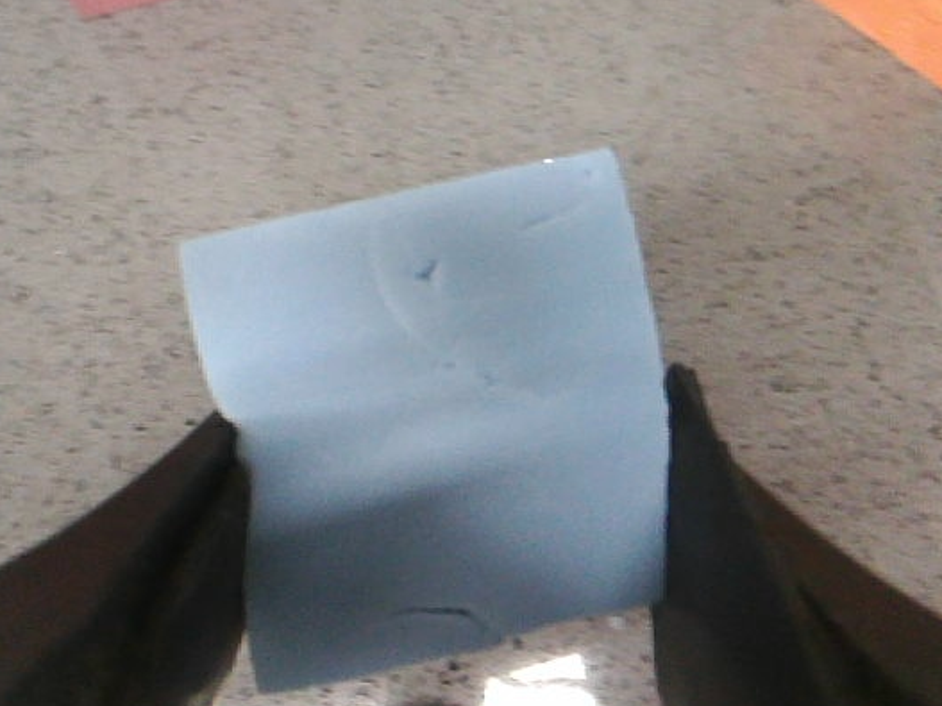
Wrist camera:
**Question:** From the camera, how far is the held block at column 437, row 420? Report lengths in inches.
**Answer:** roughly 4.2 inches

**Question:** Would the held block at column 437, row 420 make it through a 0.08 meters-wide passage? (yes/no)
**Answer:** yes

